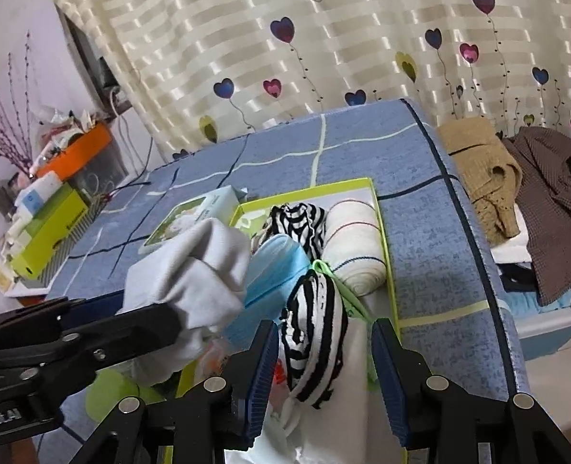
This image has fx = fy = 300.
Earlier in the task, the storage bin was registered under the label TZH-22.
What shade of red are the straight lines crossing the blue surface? The lines are not red; they are black and cream.
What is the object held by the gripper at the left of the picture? It is a bunched-up piece of whitish fabric.
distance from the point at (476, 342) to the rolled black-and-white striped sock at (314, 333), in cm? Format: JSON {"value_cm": 10.2}
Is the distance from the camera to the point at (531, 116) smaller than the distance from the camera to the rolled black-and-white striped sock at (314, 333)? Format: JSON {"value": false}
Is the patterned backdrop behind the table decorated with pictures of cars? No, it is decorated with heart-shaped balloons.
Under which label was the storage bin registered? The storage bin was registered under the label TZH-22.
